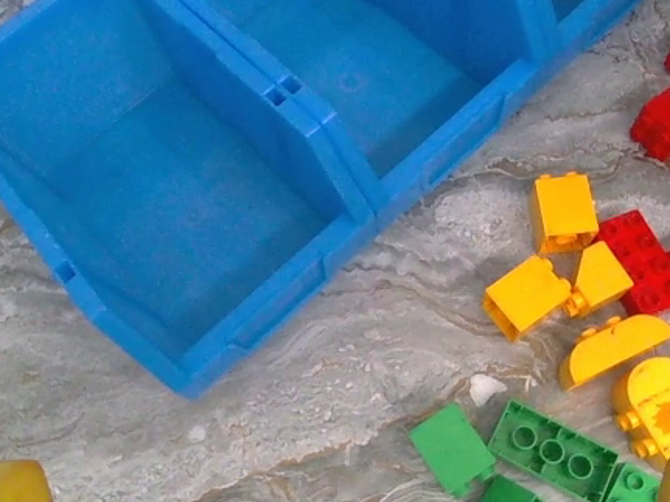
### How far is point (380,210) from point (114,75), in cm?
22.6

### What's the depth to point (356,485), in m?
0.355

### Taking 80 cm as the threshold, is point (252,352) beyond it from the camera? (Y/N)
N

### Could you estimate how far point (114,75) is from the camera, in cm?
44.1

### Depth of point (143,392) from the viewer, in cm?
39.4

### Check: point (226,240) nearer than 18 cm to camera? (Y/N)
N

